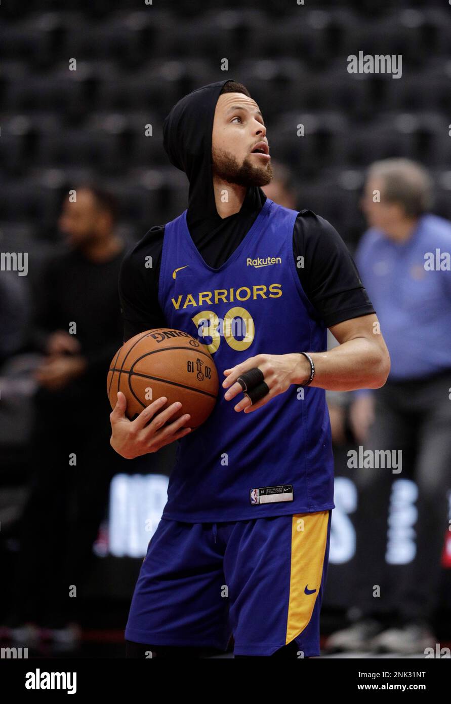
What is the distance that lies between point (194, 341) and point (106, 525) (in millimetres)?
4220

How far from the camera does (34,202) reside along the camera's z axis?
13.8 meters

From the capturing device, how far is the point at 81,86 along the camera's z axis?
51.4 feet

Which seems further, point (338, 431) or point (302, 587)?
point (338, 431)

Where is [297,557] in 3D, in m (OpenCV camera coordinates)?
(0.17, 0.48, 4.33)

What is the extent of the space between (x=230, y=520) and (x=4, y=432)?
5.04 meters

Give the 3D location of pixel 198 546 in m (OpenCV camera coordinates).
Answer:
(-0.07, 0.47, 4.48)

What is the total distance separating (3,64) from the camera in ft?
54.5

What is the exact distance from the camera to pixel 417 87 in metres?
14.7

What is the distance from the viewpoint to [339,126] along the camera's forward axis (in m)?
13.8

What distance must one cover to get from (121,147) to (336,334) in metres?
9.73

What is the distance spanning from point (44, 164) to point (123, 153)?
3.08 ft

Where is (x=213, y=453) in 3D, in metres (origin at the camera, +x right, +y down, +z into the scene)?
(-0.03, 0.25, 4.57)

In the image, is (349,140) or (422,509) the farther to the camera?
(349,140)

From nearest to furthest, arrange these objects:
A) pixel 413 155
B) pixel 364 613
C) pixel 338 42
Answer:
pixel 364 613
pixel 413 155
pixel 338 42

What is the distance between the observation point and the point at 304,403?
4.58m

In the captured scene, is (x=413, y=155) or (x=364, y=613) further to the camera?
(x=413, y=155)

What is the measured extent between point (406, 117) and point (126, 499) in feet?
19.6

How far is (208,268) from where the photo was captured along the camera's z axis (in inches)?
184

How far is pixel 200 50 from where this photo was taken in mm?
16172

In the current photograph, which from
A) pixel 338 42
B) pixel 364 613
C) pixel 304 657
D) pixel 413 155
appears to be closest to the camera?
pixel 304 657

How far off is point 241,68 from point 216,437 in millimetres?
11103

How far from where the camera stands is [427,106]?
14.6 metres
